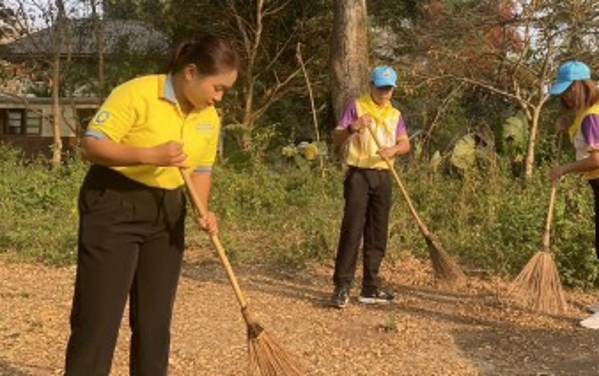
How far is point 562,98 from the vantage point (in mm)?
5450

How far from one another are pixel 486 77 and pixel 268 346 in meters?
11.4

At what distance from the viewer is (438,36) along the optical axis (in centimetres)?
1737

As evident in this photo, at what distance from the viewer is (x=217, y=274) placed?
309 inches

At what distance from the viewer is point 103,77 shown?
1683cm

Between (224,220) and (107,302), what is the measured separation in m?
7.16

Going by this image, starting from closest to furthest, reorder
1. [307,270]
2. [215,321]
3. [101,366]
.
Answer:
[101,366], [215,321], [307,270]

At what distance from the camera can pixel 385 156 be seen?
6095mm

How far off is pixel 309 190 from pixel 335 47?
269cm

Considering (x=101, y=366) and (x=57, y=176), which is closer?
(x=101, y=366)

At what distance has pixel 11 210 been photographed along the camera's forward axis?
9674 millimetres

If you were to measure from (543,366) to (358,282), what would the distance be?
2.64 meters

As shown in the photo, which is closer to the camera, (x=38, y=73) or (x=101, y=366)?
(x=101, y=366)

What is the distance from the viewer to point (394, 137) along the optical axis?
247 inches

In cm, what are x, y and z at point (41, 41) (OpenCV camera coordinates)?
(-456, -261, 1598)

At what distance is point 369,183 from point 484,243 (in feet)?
6.64

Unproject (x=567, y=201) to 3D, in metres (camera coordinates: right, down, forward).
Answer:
(2.34, 0.12, 7.59)

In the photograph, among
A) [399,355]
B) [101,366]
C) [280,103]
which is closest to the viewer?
[101,366]

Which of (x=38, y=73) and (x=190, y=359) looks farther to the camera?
(x=38, y=73)

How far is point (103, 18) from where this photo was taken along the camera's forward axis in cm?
1578

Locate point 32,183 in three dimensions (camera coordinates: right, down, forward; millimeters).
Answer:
(-3036, -60, 10402)

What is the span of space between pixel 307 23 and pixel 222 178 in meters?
7.20

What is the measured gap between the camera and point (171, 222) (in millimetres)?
3553
